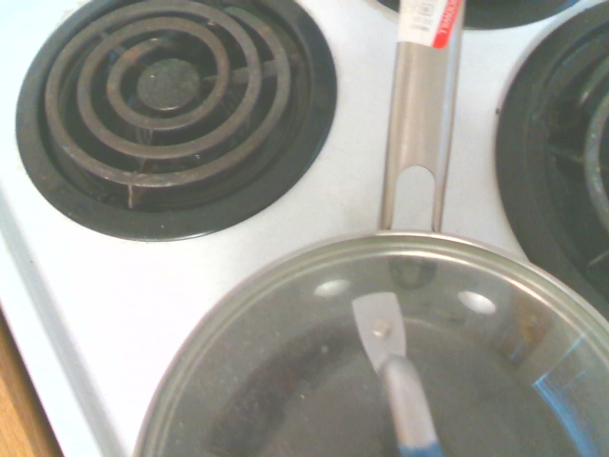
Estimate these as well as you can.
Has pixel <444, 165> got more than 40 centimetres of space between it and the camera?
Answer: no
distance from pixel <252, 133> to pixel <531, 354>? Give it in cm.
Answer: 18.1
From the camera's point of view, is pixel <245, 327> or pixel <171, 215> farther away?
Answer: pixel <171, 215>
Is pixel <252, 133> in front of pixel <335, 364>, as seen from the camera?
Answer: no
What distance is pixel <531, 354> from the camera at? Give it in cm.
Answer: 25.4
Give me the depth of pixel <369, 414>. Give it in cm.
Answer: 25.5
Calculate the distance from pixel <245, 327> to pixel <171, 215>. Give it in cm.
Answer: 9.0
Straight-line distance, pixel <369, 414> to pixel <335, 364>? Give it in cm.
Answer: 2.6
